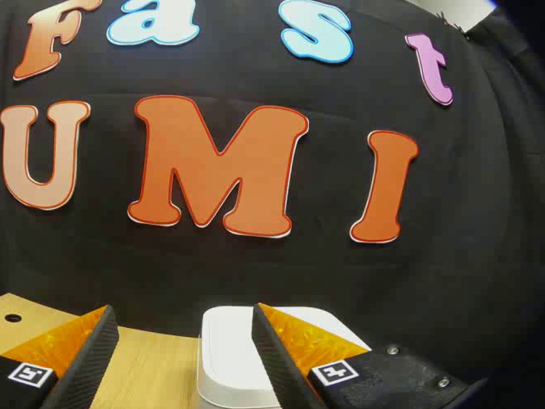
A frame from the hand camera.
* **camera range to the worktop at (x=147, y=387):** 15 inches
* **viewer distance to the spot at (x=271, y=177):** 22 inches
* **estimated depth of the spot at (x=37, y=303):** 19 inches
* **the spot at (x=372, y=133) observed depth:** 23 inches
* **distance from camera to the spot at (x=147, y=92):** 18 inches
